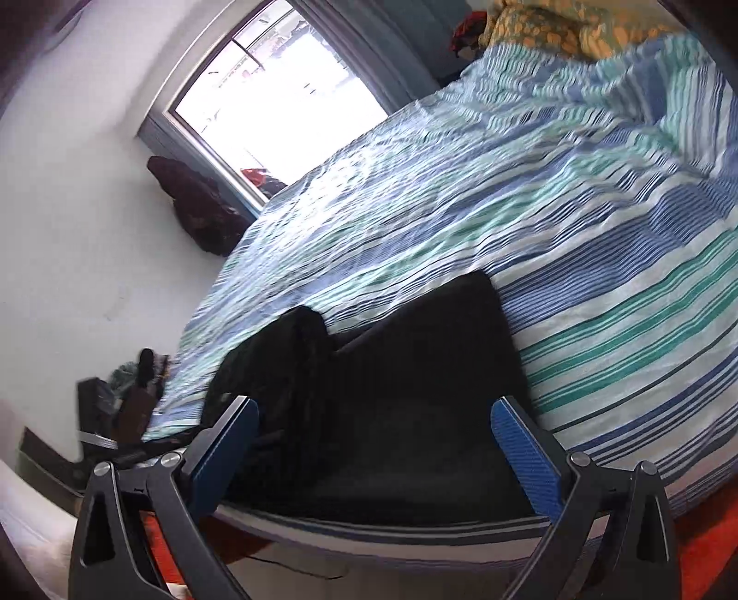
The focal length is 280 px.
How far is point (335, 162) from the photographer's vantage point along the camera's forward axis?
1.349 meters

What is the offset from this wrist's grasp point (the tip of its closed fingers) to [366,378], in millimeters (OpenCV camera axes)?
(-6, 11, 86)

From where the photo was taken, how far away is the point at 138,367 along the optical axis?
139.2 centimetres

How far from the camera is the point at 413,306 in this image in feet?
0.698

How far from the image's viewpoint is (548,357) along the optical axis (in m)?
0.154

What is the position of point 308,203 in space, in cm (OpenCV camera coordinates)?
(-24.6, -43.7, 101.4)

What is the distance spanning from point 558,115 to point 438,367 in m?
0.524

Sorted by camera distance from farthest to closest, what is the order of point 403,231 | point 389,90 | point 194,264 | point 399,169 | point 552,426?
point 194,264
point 389,90
point 399,169
point 403,231
point 552,426

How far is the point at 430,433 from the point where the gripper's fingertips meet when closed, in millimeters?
64

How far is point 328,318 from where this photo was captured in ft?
1.161

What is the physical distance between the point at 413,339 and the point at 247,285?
2.331ft

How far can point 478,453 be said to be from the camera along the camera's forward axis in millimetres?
145

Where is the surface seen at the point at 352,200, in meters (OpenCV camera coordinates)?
(-0.053, -0.299, 0.687)

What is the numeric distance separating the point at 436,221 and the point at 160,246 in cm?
260.5

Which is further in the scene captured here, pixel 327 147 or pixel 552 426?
pixel 327 147

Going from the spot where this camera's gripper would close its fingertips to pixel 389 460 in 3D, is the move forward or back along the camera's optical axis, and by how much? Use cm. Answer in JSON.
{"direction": "forward", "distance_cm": 4.2}

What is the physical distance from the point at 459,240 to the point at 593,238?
0.152m

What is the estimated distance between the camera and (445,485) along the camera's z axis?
14.1cm

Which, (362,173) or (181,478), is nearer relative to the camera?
(181,478)

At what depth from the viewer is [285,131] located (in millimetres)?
2368

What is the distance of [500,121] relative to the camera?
0.478m

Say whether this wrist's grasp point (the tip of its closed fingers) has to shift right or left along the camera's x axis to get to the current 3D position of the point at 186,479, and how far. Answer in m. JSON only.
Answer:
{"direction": "left", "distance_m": 0.052}

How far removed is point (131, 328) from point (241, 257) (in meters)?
1.387

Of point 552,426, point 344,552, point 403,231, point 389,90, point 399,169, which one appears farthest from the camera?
point 389,90

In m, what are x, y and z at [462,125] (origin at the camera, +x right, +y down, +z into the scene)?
(0.240, -0.508, 0.603)

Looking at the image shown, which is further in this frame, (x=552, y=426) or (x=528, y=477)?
(x=552, y=426)

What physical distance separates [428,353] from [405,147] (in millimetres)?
819
